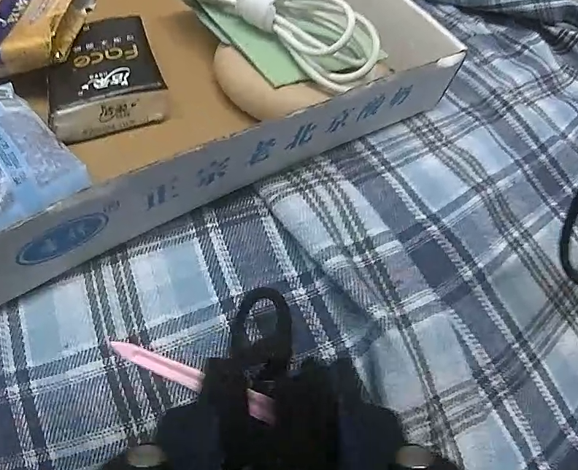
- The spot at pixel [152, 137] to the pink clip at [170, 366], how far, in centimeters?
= 9.5
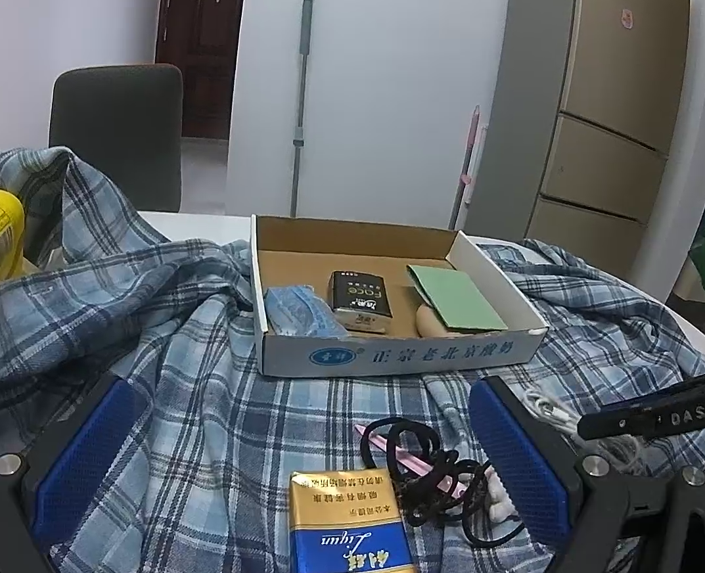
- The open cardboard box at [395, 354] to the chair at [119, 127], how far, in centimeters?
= 91.3
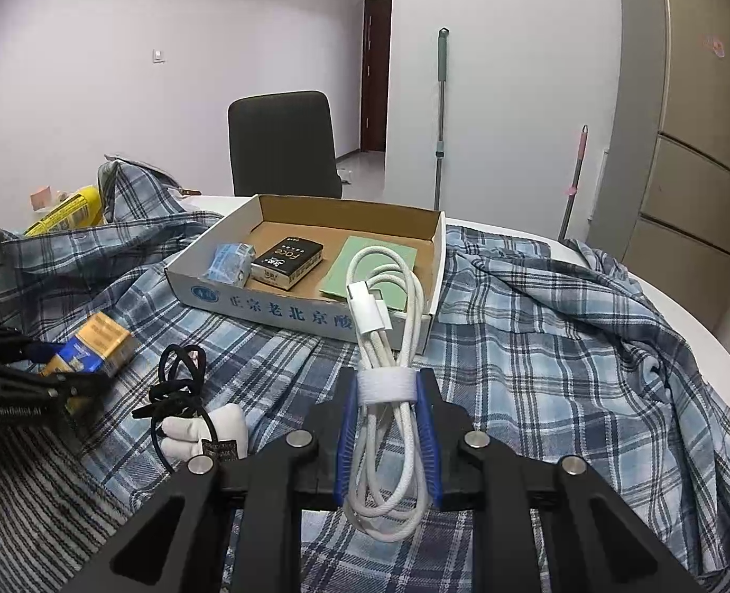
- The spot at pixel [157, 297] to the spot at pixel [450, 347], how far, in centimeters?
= 27.9
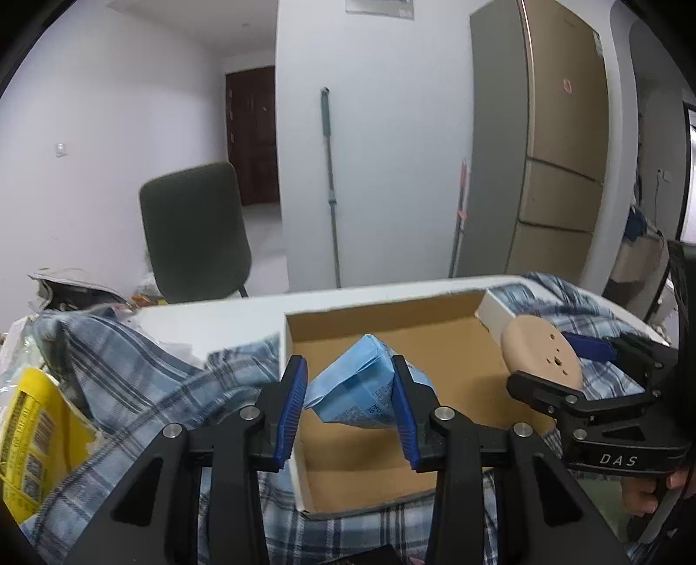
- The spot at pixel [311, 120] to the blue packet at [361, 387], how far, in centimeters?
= 124.4
